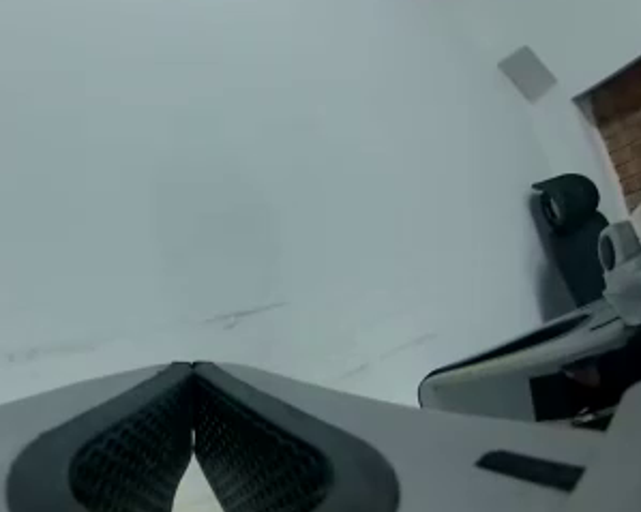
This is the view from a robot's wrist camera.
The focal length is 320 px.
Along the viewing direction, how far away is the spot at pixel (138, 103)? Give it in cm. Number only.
46.9

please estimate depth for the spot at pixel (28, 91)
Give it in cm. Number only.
35.9

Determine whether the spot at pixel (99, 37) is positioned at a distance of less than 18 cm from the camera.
nope

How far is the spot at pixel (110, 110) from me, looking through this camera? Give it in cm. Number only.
44.0

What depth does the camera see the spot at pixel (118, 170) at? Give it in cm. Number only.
43.9

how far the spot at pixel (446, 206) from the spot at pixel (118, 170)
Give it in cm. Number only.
74.6

